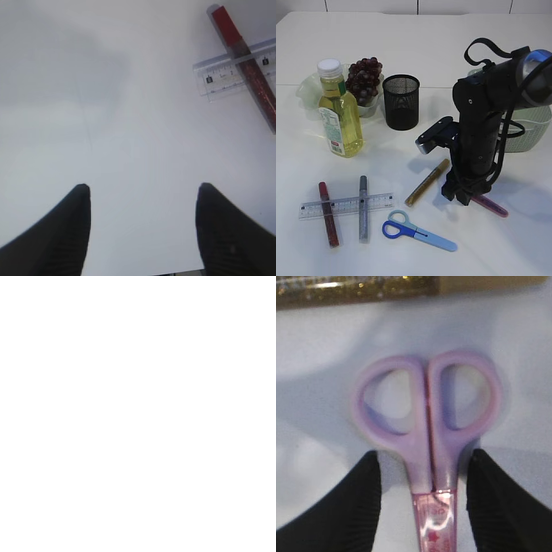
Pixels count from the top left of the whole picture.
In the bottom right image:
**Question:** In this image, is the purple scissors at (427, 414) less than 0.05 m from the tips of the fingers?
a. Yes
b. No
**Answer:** a. Yes

